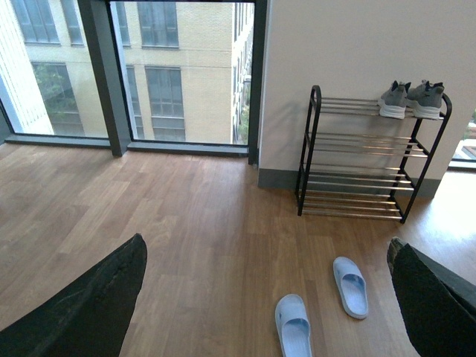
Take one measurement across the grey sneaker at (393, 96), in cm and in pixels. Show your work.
True size: about 12.3 cm
Endpoints: (389, 117), (396, 81)
Apparent size = sqrt((396 - 389)^2 + (117 - 81)^2) = 37 px
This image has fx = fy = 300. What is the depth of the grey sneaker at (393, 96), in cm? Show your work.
Depth = focal length * true size / apparent size = 300 * 12.3 / 37 = 99.7 cm
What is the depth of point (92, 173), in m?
1.582
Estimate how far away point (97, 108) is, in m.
1.909
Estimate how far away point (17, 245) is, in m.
1.120
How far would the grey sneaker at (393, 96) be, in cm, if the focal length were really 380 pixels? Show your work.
Depth = focal length * true size / apparent size = 380 * 12.3 / 37 = 126.3 cm
